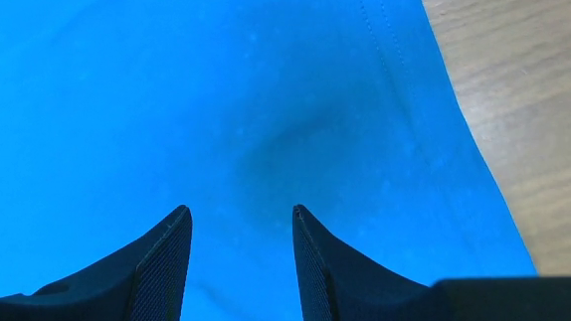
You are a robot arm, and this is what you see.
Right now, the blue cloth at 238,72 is 6 cm from the gripper tips.
